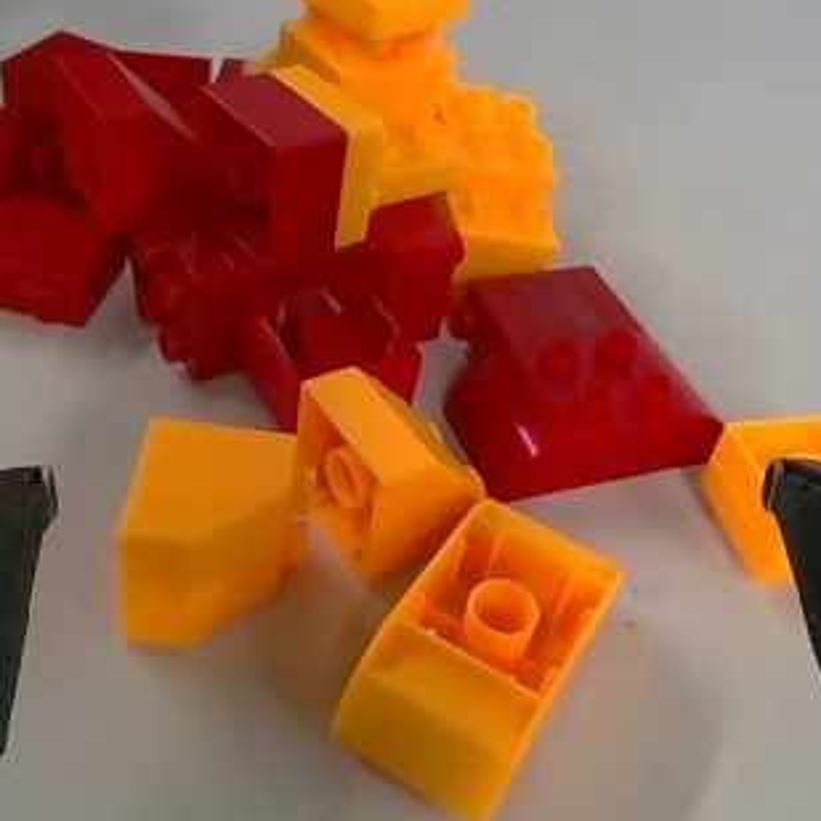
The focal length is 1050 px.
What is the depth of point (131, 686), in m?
0.18
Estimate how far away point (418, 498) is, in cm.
19.4
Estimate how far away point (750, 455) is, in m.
0.22
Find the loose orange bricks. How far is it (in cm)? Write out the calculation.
Location: (474, 657)
Endpoints: (402, 781), (545, 527)
Span in pixels = sqrt((545 - 402)^2 + (781 - 527)^2) = 291 px
Actual span: about 5.3 cm
Depth = focal length * actual span / span in pixels = 1050 * 5.3 / 291 = 19.1 cm
